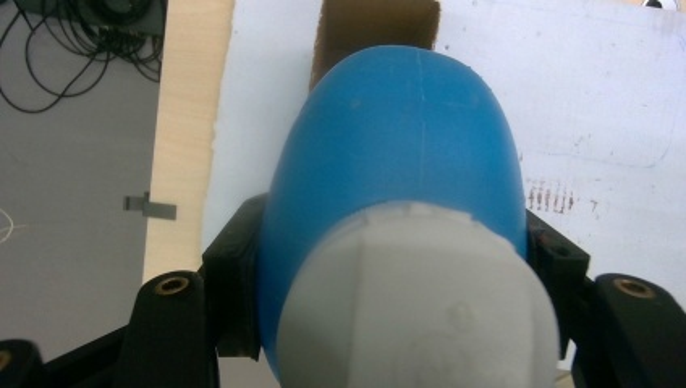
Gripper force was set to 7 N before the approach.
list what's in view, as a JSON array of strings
["blue bottle with pale cap", "black gripper fingers", "brown cardboard piece", "white table covering", "wooden table edge", "black cables", "grey floor"]
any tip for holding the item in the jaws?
grip both sides evenly, don't over-squeeze
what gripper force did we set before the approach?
It was set to 7 N.
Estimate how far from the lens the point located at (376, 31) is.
35.8 cm
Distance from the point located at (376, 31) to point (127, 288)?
121.9 cm
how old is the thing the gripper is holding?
Can't tell its age from the photo.
